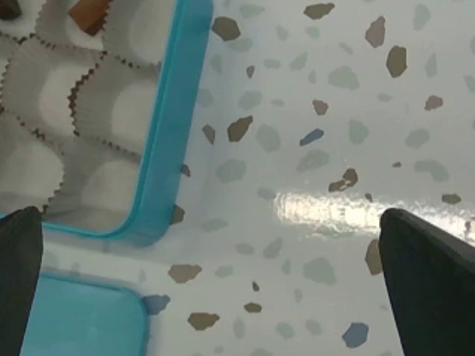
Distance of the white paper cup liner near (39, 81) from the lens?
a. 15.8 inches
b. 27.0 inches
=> a
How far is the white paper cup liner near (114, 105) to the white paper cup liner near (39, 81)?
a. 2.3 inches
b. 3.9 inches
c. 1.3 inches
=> a
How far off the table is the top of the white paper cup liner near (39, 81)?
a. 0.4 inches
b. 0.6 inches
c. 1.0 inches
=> c
